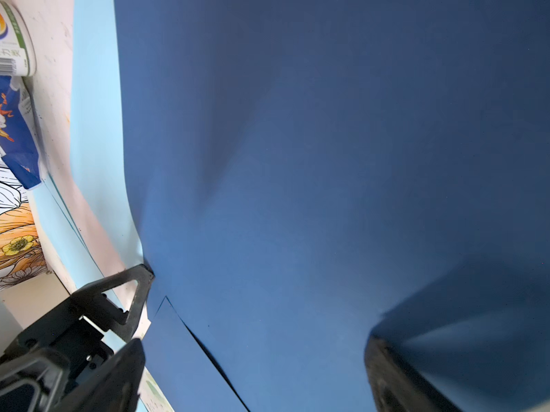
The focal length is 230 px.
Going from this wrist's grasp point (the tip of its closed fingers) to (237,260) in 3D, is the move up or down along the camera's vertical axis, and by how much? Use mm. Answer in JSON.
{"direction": "up", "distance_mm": 26}

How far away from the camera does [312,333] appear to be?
11.4 centimetres

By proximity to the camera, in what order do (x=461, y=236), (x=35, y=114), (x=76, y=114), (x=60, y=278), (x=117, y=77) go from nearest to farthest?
(x=461, y=236)
(x=117, y=77)
(x=76, y=114)
(x=35, y=114)
(x=60, y=278)

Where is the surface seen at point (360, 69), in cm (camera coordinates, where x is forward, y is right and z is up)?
(6.9, 2.3, 3.6)

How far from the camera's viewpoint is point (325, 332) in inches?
4.30

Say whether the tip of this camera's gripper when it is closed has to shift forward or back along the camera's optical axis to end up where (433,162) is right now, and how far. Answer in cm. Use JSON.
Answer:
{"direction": "back", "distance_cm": 2.6}

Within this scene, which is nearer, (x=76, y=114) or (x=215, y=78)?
(x=215, y=78)

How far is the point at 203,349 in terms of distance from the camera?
0.637ft

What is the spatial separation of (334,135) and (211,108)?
0.181 ft

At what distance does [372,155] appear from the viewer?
74 mm

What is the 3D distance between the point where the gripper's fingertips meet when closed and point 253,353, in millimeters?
69

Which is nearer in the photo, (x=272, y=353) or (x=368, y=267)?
(x=368, y=267)

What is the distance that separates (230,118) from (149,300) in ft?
0.70

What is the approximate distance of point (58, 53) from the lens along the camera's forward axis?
0.519 feet

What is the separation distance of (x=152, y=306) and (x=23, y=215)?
482mm

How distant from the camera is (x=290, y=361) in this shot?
0.13 metres

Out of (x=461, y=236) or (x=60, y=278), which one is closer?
(x=461, y=236)

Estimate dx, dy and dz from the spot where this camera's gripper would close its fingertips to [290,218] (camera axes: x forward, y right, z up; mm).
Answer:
(5, 14, 49)

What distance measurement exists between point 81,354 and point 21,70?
0.23 meters

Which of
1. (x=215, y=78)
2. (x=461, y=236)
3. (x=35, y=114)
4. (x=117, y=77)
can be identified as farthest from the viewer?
(x=35, y=114)

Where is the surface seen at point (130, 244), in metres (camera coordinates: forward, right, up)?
(0.205, -0.137, -0.034)

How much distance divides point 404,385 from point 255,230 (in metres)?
0.07

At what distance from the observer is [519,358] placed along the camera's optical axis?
2.83 inches

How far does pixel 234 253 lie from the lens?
0.13 metres

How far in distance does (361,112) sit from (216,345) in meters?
0.18

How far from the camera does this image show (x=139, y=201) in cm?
16.5

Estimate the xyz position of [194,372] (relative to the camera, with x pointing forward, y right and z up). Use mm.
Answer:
(224, -83, -159)
